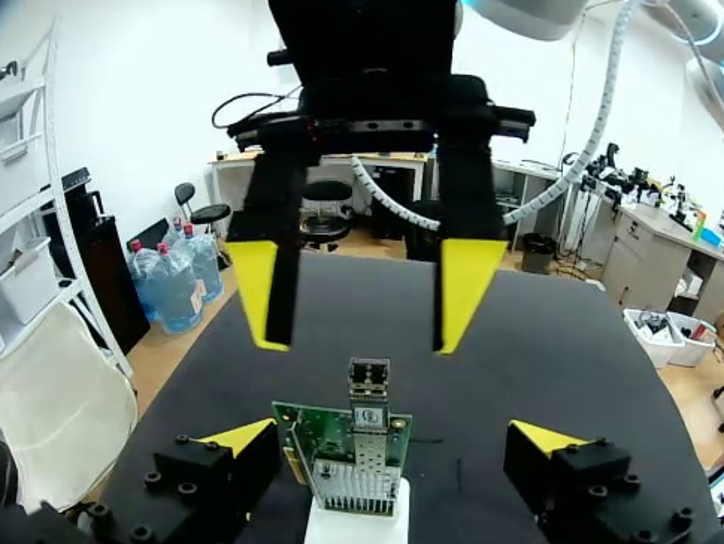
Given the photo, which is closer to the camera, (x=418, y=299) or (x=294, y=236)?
(x=294, y=236)

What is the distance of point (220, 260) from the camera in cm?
223.8

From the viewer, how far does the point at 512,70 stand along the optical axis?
2.066 m

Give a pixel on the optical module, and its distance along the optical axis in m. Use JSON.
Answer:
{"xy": [369, 381], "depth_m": 0.116}

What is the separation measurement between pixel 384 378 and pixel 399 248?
2410 millimetres

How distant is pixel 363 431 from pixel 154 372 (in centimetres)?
165.0

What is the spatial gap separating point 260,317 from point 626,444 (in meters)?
0.382

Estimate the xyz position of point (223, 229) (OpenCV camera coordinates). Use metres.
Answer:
(-1.302, -0.424, 2.737)

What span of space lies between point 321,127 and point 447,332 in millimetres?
102

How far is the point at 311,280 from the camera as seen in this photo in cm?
52.5

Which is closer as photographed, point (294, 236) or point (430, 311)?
point (294, 236)

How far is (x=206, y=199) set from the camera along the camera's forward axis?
8.226 ft

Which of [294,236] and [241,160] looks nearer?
[294,236]

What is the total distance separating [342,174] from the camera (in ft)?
9.087

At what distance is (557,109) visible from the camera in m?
2.091

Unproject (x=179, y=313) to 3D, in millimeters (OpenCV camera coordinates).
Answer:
(-1047, 202, 1573)

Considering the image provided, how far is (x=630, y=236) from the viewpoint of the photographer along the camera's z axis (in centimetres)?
134.8

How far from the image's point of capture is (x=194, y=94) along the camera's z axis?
203.3cm
